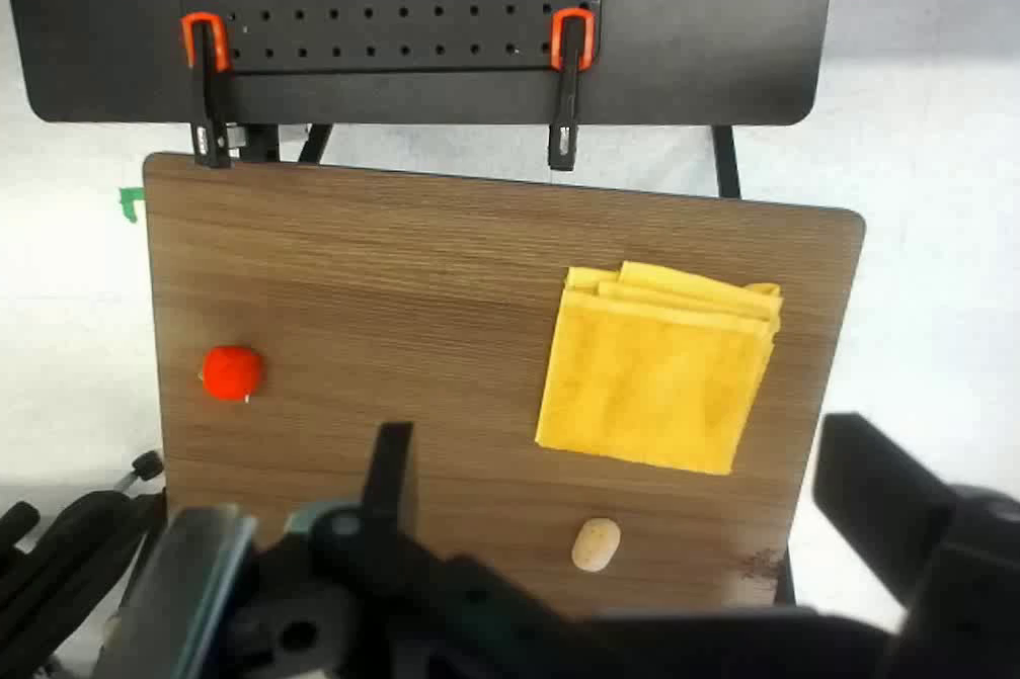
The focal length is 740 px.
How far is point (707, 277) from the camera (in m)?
0.65
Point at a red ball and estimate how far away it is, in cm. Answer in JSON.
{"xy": [232, 374], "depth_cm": 68.6}
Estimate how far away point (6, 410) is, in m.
1.61
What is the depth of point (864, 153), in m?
1.26
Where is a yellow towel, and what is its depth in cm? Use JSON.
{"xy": [655, 378], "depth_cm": 67.8}
